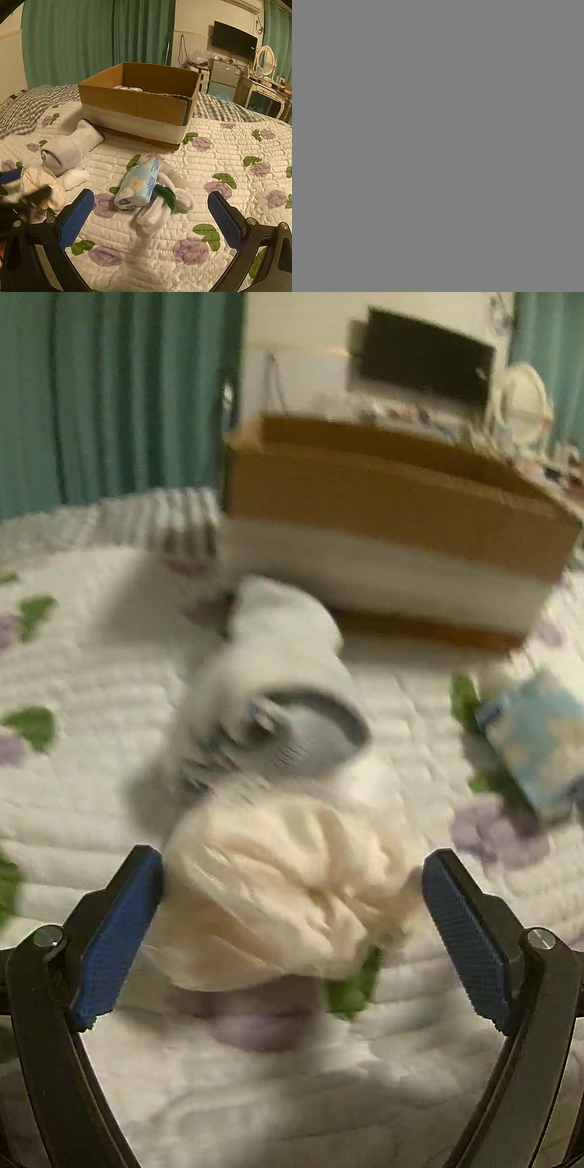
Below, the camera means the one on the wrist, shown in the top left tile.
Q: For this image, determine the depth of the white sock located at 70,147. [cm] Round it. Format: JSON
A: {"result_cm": 19}
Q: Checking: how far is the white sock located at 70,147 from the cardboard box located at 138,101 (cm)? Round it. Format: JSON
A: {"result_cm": 13}
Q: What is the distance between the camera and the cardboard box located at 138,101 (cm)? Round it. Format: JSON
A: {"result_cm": 20}
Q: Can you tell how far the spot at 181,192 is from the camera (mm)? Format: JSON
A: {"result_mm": 165}
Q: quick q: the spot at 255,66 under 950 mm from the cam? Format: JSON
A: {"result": false}
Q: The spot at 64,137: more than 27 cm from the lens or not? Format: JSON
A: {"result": false}
